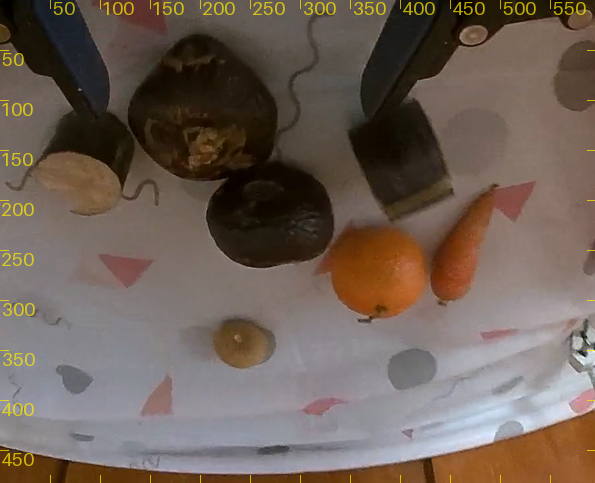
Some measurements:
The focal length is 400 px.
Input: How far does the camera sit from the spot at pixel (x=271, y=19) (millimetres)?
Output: 110 mm
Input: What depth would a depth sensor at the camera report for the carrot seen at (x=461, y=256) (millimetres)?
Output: 171 mm
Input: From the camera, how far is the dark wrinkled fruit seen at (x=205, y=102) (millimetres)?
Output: 107 mm
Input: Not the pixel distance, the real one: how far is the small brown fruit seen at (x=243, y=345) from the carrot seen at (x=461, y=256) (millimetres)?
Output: 117 mm
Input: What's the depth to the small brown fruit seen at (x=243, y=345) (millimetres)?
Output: 205 mm
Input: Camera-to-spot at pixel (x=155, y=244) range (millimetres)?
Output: 173 mm
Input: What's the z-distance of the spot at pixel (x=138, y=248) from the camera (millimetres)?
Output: 175 mm
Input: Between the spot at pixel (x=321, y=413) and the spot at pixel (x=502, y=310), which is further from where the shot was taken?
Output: The spot at pixel (x=321, y=413)
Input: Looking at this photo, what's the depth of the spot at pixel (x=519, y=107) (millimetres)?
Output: 132 mm
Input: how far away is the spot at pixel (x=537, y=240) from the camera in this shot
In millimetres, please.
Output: 178 mm
